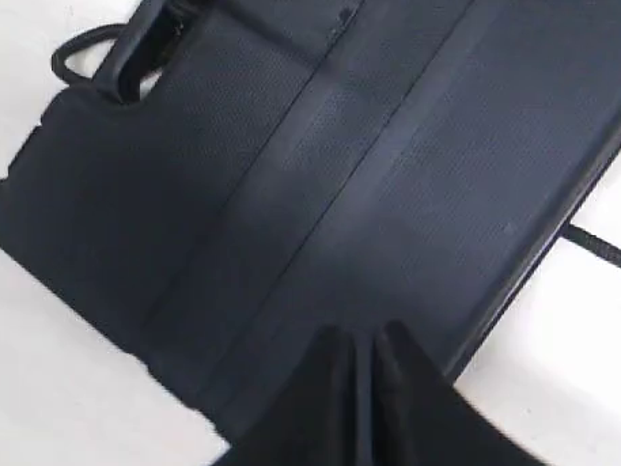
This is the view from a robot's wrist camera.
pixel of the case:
x=377, y=151
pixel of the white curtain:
not in frame
